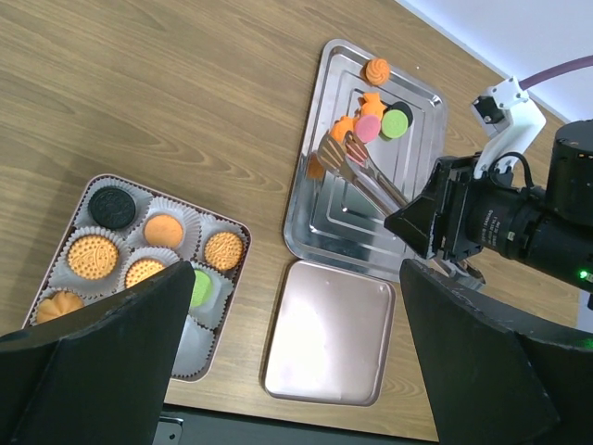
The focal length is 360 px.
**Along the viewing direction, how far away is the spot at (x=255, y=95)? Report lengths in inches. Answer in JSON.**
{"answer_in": 19.9}

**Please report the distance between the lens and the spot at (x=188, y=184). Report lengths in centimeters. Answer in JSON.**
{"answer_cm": 45.6}

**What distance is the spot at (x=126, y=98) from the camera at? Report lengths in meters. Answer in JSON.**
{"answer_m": 0.435}

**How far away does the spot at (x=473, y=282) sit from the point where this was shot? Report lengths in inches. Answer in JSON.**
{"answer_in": 13.6}

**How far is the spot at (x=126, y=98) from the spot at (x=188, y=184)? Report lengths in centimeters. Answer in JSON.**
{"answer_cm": 12.5}

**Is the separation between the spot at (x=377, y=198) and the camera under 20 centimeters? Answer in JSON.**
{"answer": false}

